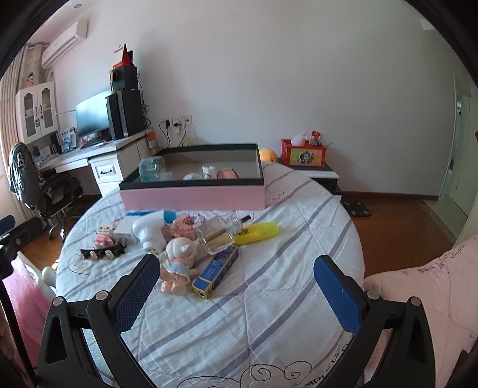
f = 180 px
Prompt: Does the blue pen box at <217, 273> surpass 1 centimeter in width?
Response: Yes.

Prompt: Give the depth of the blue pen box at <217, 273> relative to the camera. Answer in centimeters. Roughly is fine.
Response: 19 centimeters.

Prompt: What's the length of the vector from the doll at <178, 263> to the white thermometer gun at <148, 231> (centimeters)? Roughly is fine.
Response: 7 centimeters.

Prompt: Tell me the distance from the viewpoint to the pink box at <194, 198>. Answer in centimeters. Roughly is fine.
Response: 32 centimeters.

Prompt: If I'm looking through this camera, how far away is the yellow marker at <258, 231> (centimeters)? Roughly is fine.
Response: 25 centimeters.

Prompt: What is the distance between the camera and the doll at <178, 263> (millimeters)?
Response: 198 millimeters.

